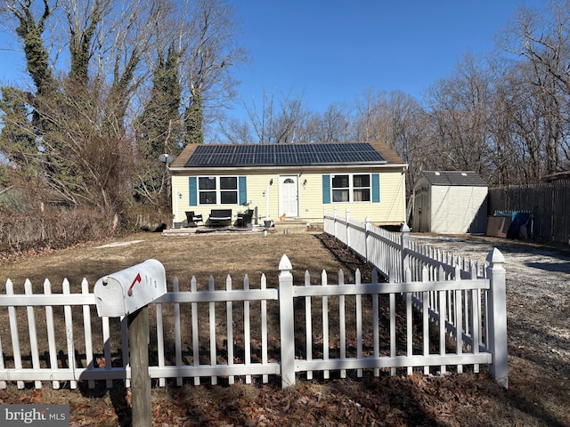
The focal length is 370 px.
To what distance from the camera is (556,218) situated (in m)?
11.2

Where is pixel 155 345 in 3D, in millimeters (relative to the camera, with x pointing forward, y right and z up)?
(3668, -1269, -1296)

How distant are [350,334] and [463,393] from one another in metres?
1.29

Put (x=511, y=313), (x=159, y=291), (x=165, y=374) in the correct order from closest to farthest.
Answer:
(x=159, y=291), (x=165, y=374), (x=511, y=313)

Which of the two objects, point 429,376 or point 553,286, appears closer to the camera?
point 429,376

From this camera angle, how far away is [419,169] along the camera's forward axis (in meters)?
32.7

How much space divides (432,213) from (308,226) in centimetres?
517

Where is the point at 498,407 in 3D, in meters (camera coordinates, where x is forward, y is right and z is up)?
(2.55, 1.45, -1.32)

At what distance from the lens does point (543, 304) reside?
4676 mm

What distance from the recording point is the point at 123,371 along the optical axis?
2773 mm

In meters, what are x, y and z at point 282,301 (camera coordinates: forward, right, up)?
(2.81, -0.02, -0.66)

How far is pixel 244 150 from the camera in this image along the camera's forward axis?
61.7ft

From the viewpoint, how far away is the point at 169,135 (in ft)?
86.2

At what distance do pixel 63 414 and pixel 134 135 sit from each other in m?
15.0

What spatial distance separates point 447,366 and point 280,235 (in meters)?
10.9

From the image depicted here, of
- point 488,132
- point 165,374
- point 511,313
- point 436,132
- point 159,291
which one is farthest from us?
point 436,132

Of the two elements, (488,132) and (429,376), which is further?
(488,132)

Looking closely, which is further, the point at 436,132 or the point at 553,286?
the point at 436,132

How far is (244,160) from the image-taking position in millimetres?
17156

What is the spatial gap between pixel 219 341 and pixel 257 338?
0.38 metres

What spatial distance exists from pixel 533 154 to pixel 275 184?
1800 cm

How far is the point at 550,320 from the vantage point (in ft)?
13.5

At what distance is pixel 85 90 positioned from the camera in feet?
62.6
